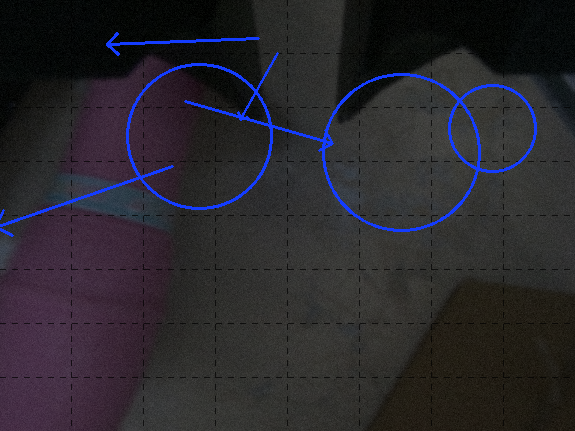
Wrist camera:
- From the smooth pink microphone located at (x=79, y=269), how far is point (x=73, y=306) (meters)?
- ~0.009 metres.
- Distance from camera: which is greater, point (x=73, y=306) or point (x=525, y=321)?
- Point (x=525, y=321).
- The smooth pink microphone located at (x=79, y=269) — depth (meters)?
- ~0.098 metres.
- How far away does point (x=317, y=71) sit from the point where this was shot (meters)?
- ~0.178 metres.
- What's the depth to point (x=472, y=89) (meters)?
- ~0.221 metres.
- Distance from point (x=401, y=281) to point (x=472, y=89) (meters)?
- ~0.120 metres.
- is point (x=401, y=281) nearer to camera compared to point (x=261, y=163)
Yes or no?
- No.
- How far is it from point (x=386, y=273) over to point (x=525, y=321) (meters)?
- ~0.061 metres.
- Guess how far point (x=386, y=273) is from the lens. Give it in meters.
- ~0.190 metres.
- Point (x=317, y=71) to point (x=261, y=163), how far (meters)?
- ~0.053 metres.
